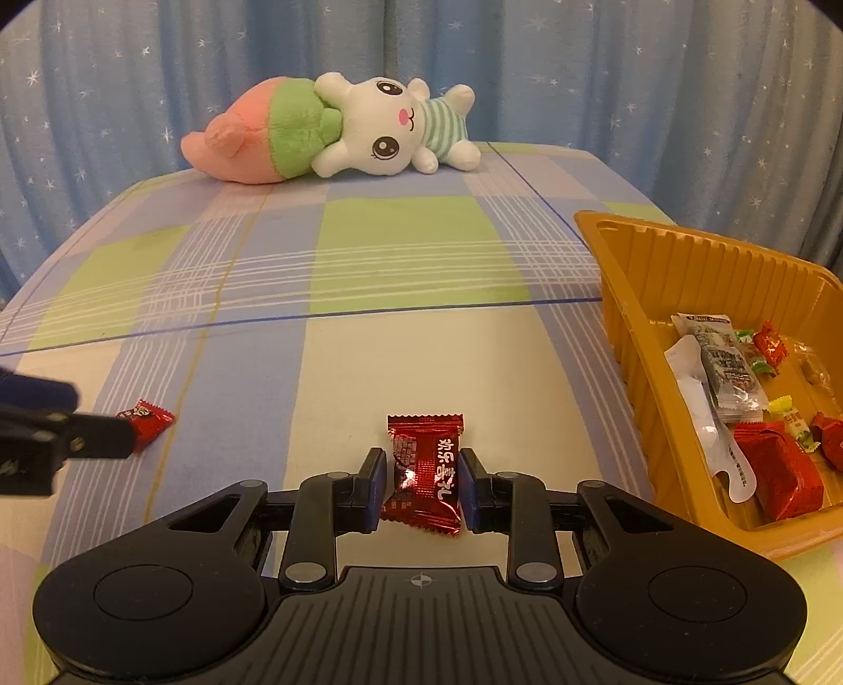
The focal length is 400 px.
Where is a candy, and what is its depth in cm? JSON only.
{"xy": [425, 443], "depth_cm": 14.8}
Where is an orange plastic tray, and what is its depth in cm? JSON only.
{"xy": [657, 270], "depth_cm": 21.8}
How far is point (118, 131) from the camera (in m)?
0.474
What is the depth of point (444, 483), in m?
0.137
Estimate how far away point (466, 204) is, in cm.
35.4
